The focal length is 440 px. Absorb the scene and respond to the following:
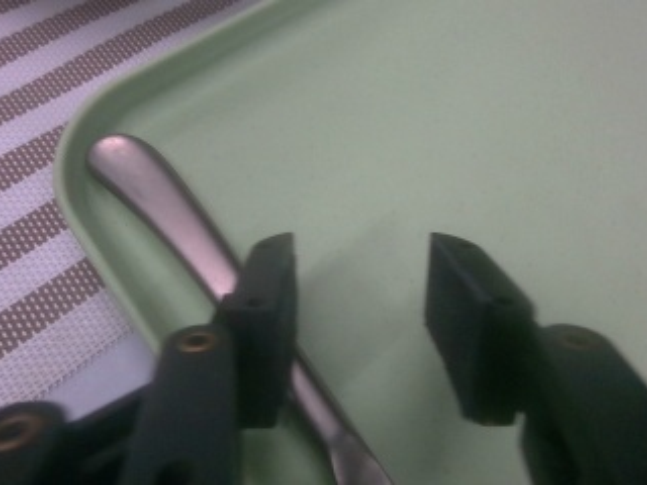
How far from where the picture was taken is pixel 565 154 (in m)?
0.14

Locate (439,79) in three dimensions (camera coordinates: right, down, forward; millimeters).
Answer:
(40, -56, 151)

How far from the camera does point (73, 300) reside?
11.9cm

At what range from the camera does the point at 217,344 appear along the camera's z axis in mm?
68

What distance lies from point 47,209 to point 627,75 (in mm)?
200

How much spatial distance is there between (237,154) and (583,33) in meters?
0.14

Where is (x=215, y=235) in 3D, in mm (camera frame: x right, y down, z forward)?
(-31, -2, 125)

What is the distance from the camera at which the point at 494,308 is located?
0.231 ft

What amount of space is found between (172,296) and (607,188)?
13.7 cm

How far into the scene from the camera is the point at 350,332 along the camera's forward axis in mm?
118

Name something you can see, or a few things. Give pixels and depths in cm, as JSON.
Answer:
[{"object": "metal utensil handle", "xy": [158, 199], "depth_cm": 12.7}]

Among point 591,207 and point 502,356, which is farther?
point 591,207

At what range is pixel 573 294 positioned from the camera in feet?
0.42

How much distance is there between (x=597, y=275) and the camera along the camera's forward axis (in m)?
0.13

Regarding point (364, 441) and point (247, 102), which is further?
point (247, 102)

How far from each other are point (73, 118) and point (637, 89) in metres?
0.19

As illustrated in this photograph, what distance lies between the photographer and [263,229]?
12.8 cm

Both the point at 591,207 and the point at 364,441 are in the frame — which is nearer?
the point at 364,441
